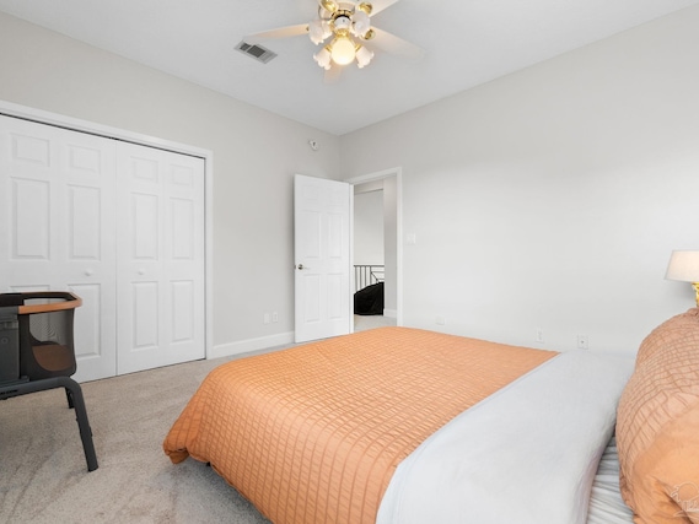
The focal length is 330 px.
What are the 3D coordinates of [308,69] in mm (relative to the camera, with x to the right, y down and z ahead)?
(-376, -1769, 3007)

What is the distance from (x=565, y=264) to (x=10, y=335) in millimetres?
3577

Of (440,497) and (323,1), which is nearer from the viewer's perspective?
(440,497)

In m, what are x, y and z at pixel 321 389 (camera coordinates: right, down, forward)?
(-0.11, 0.47, 1.21)

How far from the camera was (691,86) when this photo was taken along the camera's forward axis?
2.29 m

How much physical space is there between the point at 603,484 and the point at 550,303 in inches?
97.0

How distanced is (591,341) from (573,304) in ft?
1.02

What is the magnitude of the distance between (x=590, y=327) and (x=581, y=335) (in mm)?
96

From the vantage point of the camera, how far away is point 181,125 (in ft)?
10.4

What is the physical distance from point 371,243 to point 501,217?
541 cm

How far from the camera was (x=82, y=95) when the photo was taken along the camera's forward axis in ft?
8.61

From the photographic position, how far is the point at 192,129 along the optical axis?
3237 mm

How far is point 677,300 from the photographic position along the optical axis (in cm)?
235

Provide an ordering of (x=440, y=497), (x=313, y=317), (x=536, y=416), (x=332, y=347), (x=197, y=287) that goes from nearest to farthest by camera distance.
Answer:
(x=440, y=497)
(x=536, y=416)
(x=332, y=347)
(x=197, y=287)
(x=313, y=317)

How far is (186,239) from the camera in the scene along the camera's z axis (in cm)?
322

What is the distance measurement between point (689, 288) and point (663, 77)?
4.98 ft

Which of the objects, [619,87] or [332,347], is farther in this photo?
[619,87]

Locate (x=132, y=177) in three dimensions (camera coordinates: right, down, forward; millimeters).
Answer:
(-1941, -756, 2905)

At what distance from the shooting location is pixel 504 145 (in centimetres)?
316

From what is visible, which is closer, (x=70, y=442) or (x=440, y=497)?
(x=440, y=497)

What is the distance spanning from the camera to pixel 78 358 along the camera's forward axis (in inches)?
103

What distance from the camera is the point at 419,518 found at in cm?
68

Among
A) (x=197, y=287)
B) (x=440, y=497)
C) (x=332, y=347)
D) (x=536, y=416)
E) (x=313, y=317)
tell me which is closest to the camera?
(x=440, y=497)
